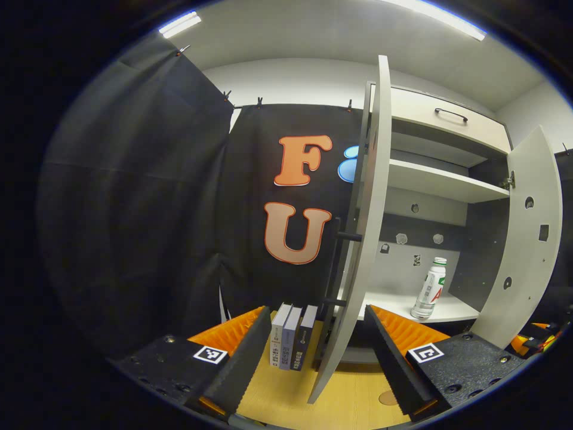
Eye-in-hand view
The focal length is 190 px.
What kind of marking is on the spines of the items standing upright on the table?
The spines have lines of printed lettering running along them.
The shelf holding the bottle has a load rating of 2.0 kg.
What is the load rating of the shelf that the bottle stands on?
2.0 kg
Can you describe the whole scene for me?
A two-fingered gripper with orange and black fingers faces an open cabinet with a bottle on one of its shelves. To the left, black cloth hangs behind a few upright book-like items, with large decorative letters on it. Bright lights are on the ceiling above.
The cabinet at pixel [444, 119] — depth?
From the viewpoint of this photo, the cabinet at pixel [444, 119] is 35.2 centimetres away.
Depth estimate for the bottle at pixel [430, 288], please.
The z-distance from the camera to the bottle at pixel [430, 288] is 35.1 centimetres.
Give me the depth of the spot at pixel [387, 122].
The camera is separated from the spot at pixel [387, 122] by 18.1 centimetres.
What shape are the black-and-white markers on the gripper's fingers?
Square
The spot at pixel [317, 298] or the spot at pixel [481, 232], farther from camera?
Comparing the spot at pixel [317, 298] with the spot at pixel [481, 232], the object at greater depth is the spot at pixel [317, 298].
